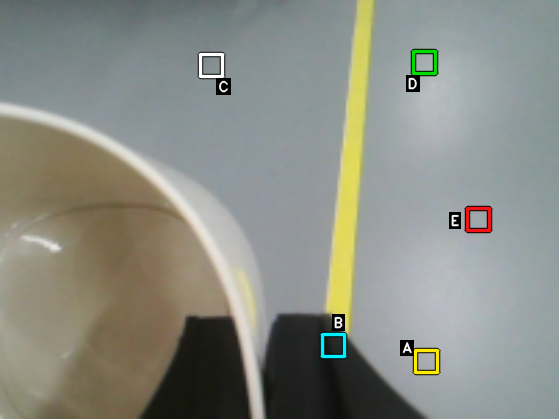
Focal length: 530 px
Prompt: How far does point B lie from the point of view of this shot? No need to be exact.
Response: I'd estimate 0.1 m.

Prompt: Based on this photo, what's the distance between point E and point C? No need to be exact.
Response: My estimate is 0.9 m.

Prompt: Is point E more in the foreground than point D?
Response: Yes

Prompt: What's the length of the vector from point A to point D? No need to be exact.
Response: roughly 1.0 m

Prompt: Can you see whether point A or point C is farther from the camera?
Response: Point C is the more distant one.

